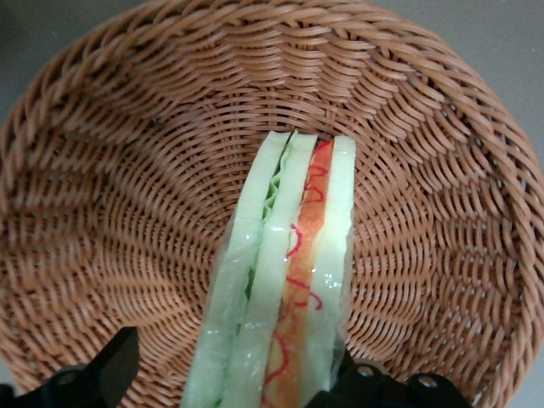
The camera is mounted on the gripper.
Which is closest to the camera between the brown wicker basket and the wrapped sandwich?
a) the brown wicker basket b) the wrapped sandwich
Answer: b)
